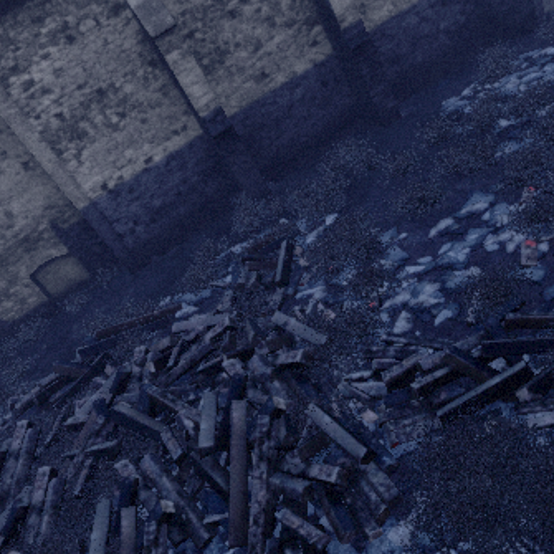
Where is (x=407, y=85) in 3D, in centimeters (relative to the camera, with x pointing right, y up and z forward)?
(403, 570, 1635)

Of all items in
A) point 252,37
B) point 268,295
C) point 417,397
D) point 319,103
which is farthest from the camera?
point 319,103

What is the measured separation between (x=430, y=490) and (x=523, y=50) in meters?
13.9

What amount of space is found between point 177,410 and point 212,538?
232 cm

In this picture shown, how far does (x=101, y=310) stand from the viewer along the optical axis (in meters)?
15.1

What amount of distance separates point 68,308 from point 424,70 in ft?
41.6

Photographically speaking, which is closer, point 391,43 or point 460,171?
point 460,171

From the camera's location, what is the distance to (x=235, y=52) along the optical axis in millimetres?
14945

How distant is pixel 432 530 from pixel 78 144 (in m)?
13.4

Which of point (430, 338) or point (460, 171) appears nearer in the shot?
point (430, 338)

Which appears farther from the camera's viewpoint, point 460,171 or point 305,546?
point 460,171

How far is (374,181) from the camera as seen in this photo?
1264 cm

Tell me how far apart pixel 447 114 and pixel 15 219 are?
12.0 m

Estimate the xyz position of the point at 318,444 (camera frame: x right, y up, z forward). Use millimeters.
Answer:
(511, -2007, 6111)

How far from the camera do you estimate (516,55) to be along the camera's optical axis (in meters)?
14.7

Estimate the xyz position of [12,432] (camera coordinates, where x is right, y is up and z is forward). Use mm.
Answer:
(-5171, -3132, 10738)

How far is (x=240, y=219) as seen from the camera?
14272 millimetres

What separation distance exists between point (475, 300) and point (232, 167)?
9360 mm

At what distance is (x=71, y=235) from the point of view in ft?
53.2

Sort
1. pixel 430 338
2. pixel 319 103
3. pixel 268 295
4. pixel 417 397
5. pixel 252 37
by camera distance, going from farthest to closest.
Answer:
pixel 319 103 → pixel 252 37 → pixel 268 295 → pixel 430 338 → pixel 417 397

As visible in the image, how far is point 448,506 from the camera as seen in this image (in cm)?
472

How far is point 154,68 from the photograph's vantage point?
48.0ft

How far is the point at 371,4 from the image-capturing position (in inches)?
604
